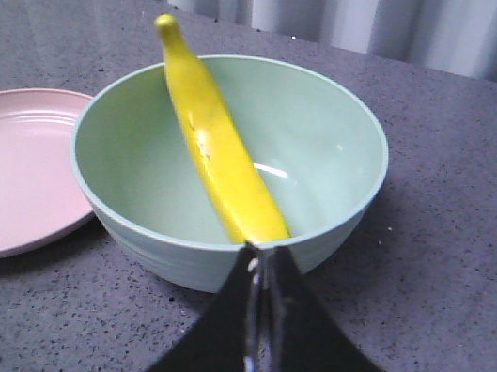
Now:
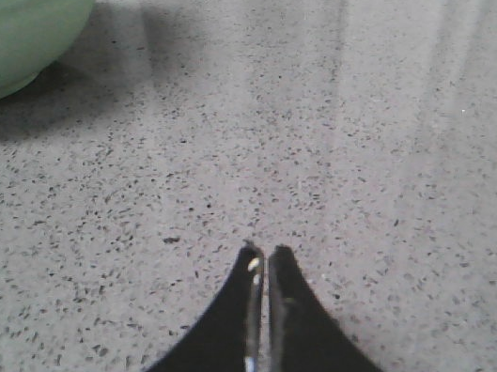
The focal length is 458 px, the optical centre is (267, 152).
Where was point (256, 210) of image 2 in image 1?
out of view
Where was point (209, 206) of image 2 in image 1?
out of view
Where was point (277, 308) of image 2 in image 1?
on the gripper
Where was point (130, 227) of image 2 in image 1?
out of view
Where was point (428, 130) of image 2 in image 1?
out of view
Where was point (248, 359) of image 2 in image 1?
on the gripper
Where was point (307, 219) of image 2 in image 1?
out of view
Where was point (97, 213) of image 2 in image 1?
out of view
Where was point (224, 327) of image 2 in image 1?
on the gripper
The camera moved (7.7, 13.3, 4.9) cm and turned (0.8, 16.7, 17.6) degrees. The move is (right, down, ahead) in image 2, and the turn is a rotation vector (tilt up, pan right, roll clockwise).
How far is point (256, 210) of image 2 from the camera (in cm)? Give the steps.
In image 1: out of view, so can't triangulate
Estimated depth ~ 18.8 cm
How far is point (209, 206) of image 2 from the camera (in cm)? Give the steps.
In image 1: out of view, so can't triangulate
Estimated depth ~ 19.0 cm
